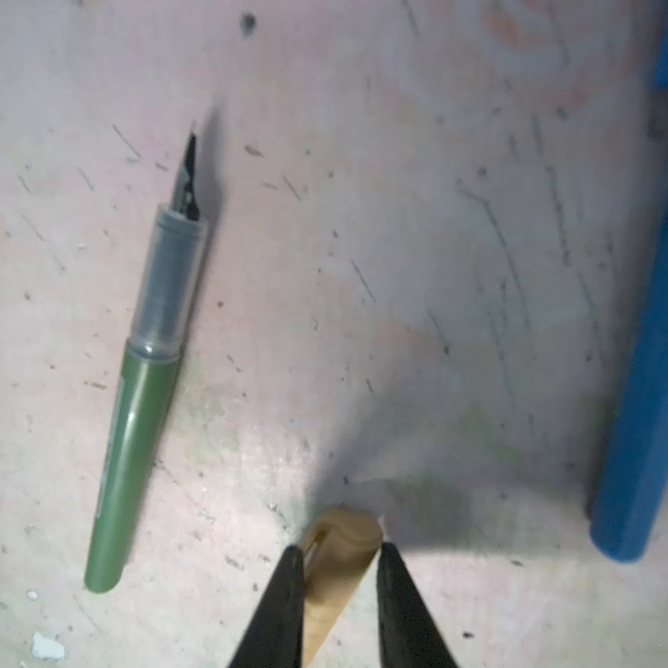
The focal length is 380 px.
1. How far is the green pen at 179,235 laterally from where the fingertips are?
left by 3.2 cm
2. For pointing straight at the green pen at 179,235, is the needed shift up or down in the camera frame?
up
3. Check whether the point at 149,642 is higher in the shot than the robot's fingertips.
no
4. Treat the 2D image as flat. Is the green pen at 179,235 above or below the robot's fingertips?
above
